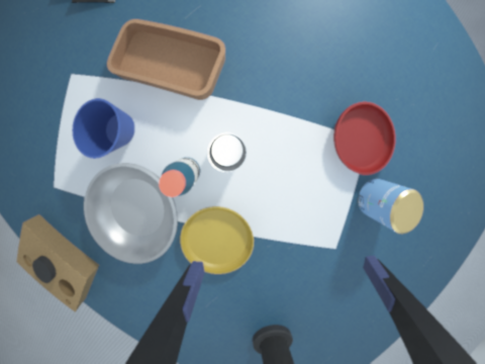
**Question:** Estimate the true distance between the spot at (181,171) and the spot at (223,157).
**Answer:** 0.106 metres

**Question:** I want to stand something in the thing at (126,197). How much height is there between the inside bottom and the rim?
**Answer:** 0.044 metres

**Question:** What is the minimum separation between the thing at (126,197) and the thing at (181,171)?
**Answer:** 0.007 metres

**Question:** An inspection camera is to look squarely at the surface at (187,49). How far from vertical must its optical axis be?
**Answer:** 1 degree

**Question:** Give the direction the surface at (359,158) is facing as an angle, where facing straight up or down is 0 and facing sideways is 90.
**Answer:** 0 degrees

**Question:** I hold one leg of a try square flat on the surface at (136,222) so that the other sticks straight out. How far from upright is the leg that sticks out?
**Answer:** 0 degrees

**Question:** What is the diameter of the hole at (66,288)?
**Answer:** 0.041 metres

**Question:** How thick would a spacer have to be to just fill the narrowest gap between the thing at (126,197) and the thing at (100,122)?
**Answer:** 0.018 metres

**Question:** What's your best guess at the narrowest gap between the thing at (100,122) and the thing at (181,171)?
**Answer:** 0.075 metres

